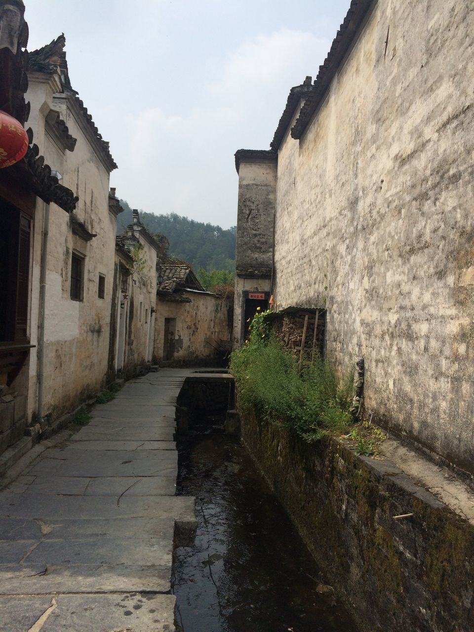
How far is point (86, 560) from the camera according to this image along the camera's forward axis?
331 cm

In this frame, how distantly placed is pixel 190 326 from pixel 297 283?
36.5 ft

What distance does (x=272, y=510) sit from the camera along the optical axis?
6.24 meters

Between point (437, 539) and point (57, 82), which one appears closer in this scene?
point (437, 539)

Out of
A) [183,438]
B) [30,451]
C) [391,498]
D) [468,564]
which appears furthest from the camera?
[183,438]

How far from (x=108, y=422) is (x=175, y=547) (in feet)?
15.1

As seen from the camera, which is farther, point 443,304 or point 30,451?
point 30,451

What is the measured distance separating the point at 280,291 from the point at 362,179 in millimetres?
6729

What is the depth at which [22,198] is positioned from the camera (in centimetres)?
541

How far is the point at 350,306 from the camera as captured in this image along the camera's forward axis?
618 centimetres

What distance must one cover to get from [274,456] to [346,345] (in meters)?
2.04

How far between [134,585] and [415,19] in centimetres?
555

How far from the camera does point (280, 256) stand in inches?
503

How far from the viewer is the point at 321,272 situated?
793 cm

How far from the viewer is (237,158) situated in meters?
14.8

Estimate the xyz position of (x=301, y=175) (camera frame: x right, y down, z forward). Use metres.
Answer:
(1.46, -3.17, 10.10)

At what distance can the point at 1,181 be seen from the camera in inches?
188

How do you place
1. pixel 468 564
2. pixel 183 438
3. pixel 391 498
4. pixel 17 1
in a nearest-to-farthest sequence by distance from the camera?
pixel 468 564
pixel 391 498
pixel 17 1
pixel 183 438

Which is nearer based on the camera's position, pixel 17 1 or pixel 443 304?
pixel 443 304

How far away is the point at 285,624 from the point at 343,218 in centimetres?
510

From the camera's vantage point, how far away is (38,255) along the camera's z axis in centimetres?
606

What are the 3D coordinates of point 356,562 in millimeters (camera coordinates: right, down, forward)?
(1023, 2104, 3842)

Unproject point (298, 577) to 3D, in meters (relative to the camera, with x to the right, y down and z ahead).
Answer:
(0.64, 2.69, 4.61)
